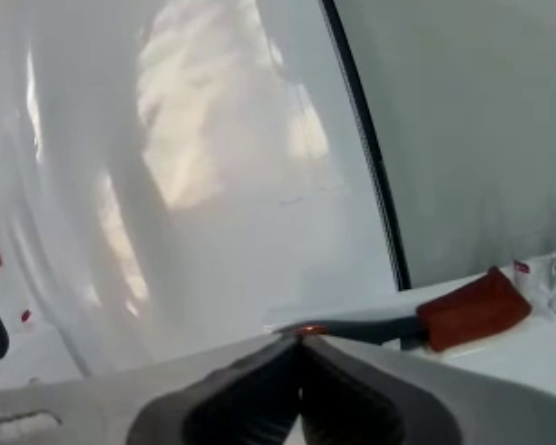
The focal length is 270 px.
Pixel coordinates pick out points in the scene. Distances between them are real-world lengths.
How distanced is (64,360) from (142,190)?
73.5cm

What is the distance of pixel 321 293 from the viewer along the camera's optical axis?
0.454 m

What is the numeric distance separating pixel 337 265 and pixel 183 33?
48.9cm

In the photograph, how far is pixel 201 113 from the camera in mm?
438

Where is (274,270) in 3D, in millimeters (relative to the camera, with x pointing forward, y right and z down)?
(469, -7, 84)

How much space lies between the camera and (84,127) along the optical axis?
535 millimetres

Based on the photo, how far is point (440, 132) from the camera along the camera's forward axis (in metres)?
0.458

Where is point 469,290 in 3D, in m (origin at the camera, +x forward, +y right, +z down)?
(0.346, 0.282, 0.104)

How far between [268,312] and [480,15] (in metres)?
0.722

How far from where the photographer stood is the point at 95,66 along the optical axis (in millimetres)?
487

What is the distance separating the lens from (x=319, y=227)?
426 mm

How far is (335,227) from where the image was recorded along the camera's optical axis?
1.370ft

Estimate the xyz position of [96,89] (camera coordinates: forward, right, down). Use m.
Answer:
(0.499, -0.405, -0.288)

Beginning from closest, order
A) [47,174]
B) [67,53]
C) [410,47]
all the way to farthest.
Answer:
[410,47], [67,53], [47,174]

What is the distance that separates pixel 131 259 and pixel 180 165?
26.5 centimetres

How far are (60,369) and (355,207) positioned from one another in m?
1.051

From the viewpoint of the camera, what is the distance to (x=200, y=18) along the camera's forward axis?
39.6 centimetres

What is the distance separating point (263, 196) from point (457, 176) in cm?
38.0

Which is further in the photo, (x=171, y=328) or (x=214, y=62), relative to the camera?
(x=171, y=328)

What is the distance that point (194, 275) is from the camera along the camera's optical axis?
52.8cm

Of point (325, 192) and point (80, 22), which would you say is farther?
point (80, 22)

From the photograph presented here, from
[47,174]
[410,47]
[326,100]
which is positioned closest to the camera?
[326,100]

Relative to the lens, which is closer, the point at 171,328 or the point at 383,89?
the point at 383,89
